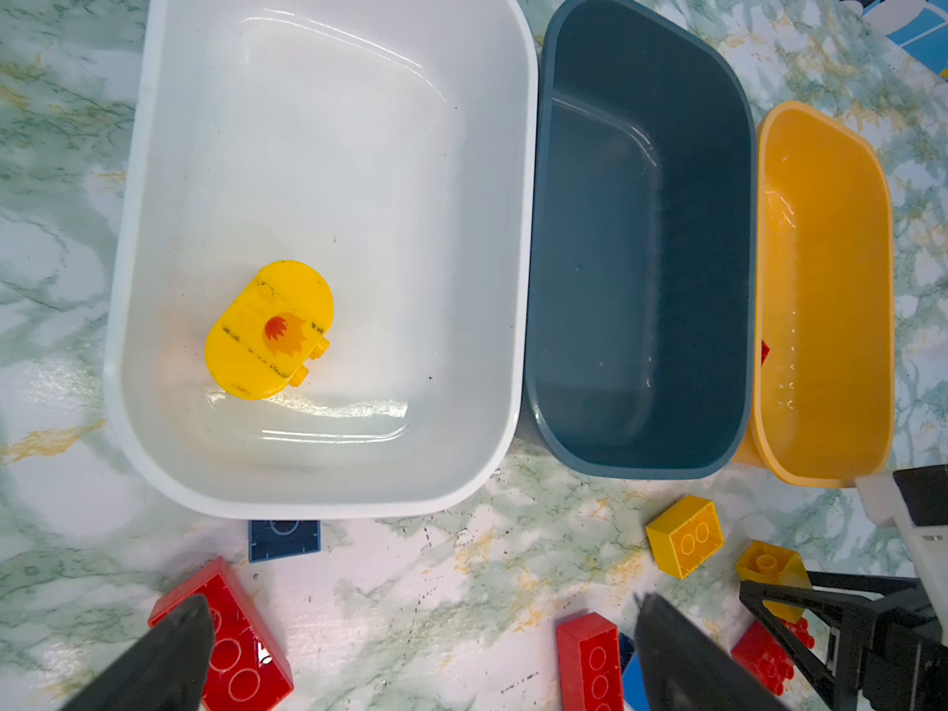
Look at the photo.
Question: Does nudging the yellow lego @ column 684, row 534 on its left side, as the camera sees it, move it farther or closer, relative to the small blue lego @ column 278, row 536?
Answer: farther

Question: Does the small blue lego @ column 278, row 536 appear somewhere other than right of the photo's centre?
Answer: yes

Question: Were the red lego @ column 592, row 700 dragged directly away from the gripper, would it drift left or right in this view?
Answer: right

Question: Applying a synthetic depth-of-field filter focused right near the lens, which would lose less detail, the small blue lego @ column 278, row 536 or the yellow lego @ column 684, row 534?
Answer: the small blue lego

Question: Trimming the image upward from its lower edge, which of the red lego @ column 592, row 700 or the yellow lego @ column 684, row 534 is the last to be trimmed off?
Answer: the yellow lego

